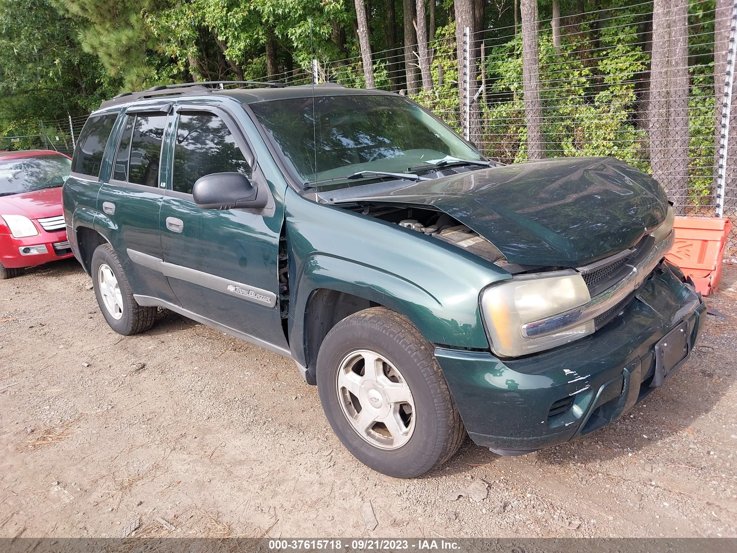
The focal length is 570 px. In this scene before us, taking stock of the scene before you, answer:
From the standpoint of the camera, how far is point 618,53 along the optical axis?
11.0 meters

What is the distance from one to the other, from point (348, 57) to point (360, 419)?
1354 cm

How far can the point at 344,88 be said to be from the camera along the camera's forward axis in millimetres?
4023

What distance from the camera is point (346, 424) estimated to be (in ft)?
9.73

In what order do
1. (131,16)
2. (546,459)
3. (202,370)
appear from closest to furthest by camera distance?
(546,459)
(202,370)
(131,16)

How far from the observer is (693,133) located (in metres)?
8.54

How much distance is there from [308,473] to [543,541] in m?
1.21

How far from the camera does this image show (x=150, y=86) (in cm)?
1589

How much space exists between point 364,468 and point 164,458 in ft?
3.83

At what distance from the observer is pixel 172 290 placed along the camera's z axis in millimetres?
4082

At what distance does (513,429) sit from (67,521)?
2.19m

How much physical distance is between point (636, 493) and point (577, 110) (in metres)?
8.03

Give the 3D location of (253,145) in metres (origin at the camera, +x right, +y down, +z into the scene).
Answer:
(-0.67, -0.76, 3.28)

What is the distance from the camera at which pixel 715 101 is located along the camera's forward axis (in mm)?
7832

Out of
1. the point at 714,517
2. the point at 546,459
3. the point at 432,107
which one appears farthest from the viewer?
the point at 432,107

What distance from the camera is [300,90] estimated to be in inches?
154

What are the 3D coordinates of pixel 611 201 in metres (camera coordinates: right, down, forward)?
(1.19, -0.37, 2.78)

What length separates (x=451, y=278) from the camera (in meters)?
2.40

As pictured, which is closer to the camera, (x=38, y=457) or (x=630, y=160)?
(x=38, y=457)

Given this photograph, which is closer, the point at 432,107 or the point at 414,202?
the point at 414,202

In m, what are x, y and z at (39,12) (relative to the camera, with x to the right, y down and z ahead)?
(-11.05, -8.86, 19.00)

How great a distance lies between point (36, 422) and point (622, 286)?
3.66 meters

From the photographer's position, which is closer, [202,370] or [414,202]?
[414,202]
